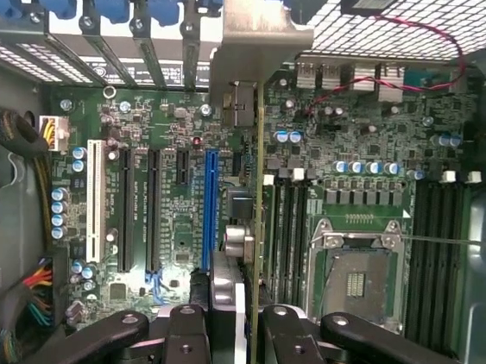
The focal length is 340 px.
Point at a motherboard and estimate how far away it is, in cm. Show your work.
Pixel: (154, 174)
Opposite edges: (52, 194), (414, 199)
Apparent span = sqrt((414 - 52)**2 + (199 - 194)**2) = 362 px
True span ~ 27.0 cm
Distance from the camera = focal length * true span / apparent span = 340 * 27.0 / 362 = 25.4 cm
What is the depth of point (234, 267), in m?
0.133
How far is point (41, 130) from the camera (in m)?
0.213
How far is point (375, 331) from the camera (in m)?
0.093
